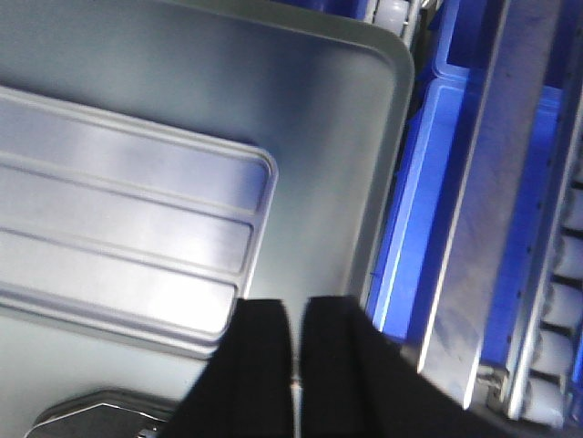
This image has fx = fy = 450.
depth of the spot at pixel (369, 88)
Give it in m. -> 0.305 m
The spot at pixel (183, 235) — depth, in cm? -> 28.6 cm
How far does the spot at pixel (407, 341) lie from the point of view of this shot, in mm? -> 283 mm
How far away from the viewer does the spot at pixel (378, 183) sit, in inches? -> 11.8 in
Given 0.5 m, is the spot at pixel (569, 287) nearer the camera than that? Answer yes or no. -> yes
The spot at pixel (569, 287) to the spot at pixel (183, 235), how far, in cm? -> 25.3 cm
